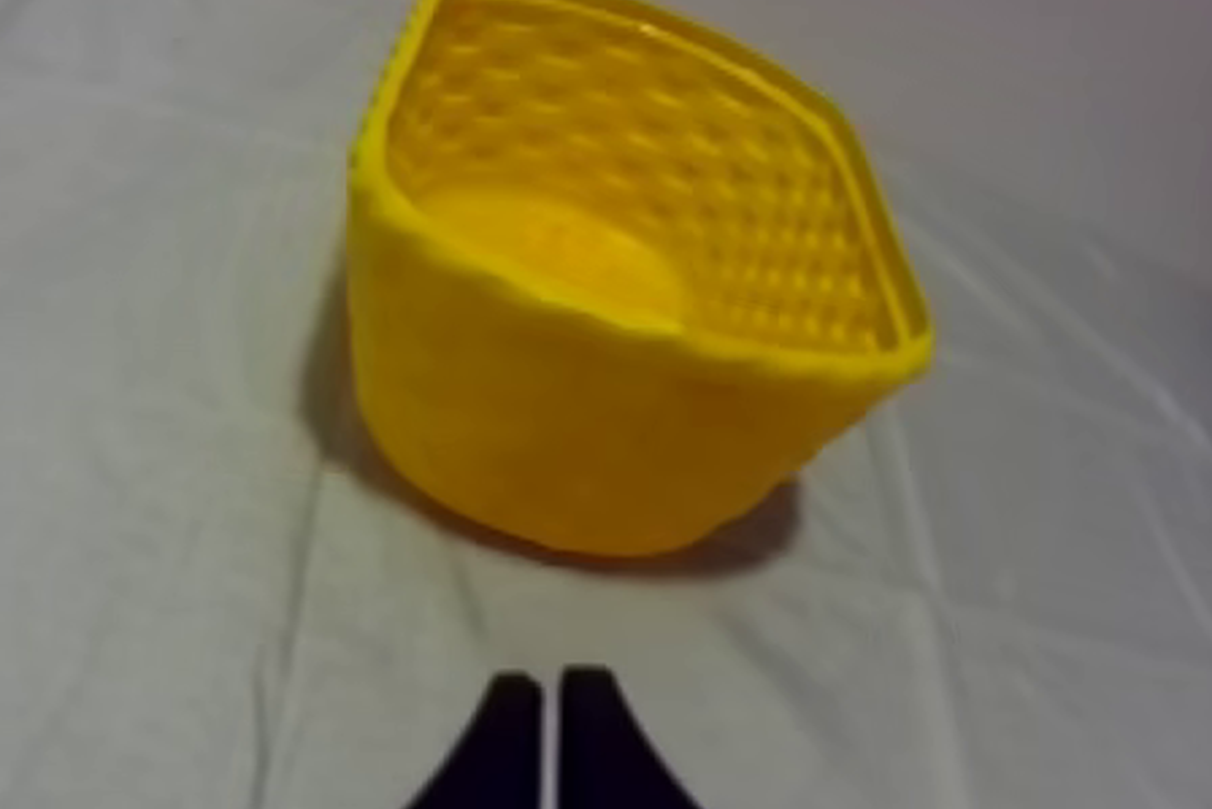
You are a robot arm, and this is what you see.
Question: how far away is the yellow plastic basket at (699, 374) from the camera in this shot
a) 250 millimeters
b) 460 millimeters
Answer: a) 250 millimeters

Question: Width across the yellow plastic basket at (699, 374), please.
a) 148 millimeters
b) 211 millimeters
c) 427 millimeters
d) 300 millimeters
Answer: a) 148 millimeters

